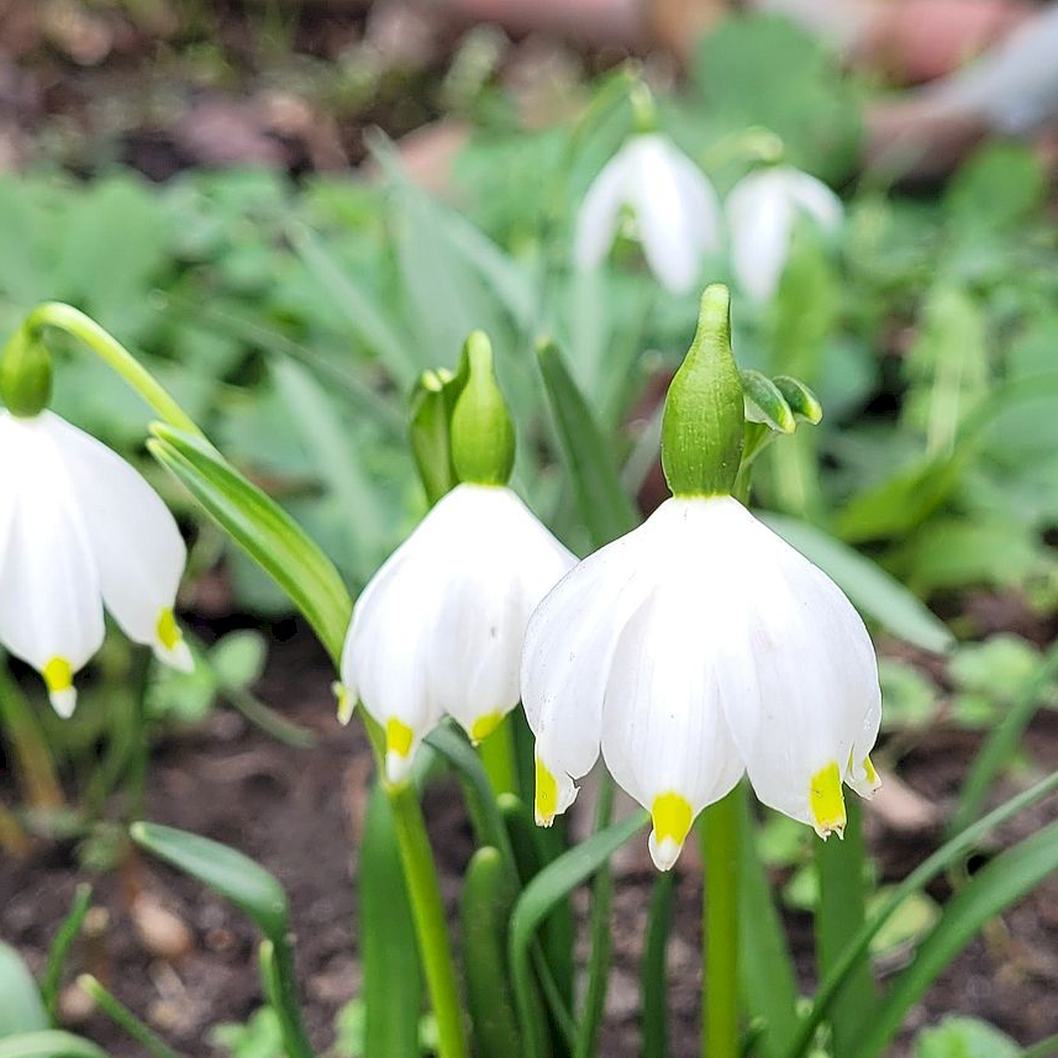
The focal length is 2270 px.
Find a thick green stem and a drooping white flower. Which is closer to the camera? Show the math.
Thick green stem: pixel (717, 1042), depth ~ 18.8 cm
Drooping white flower: pixel (701, 675), depth ~ 14.6 cm
Compare the depths: 14.6 < 18.8
Closer: drooping white flower
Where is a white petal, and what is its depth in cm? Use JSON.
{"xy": [674, 691], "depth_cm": 14.6}
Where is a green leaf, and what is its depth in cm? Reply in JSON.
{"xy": [389, 1003], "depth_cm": 20.4}
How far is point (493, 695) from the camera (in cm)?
16.2
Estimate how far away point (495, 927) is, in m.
0.185
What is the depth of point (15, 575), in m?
0.170
